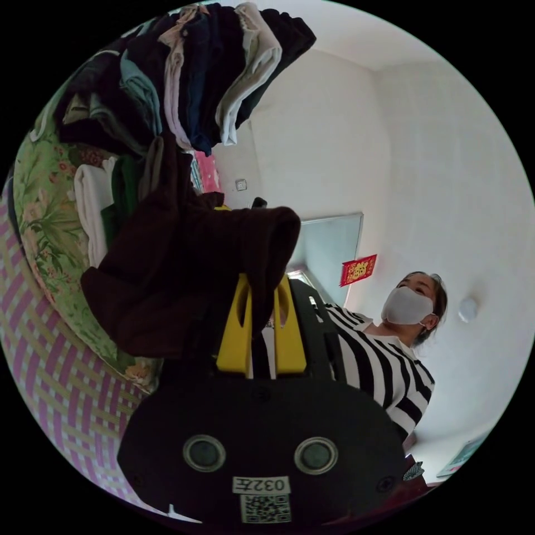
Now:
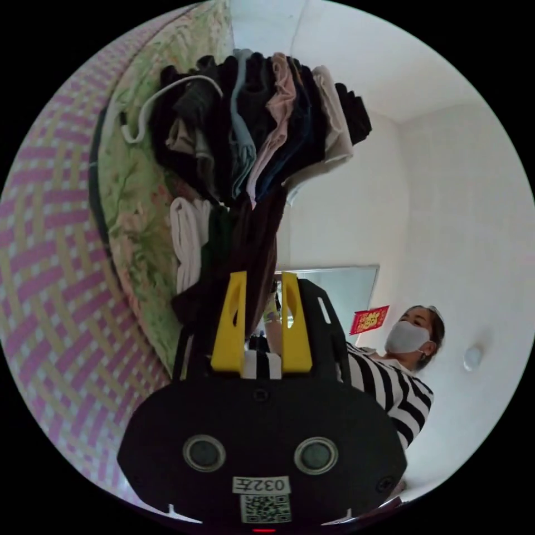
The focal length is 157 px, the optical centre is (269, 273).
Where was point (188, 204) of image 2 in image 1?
[89, 169]
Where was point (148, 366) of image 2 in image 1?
[88, 363]
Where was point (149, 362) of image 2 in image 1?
[88, 359]
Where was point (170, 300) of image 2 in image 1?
[80, 283]
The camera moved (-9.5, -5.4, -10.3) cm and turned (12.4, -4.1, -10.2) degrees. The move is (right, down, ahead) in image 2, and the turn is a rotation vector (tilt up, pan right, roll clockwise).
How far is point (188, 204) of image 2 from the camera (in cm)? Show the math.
Same point in image 1: (89, 169)
Lens distortion: too large to triangulate
Depth: about 27.1 cm
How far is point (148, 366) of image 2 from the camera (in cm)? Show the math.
Same point in image 1: (88, 363)
Lens distortion: too large to triangulate
Depth: about 21.4 cm
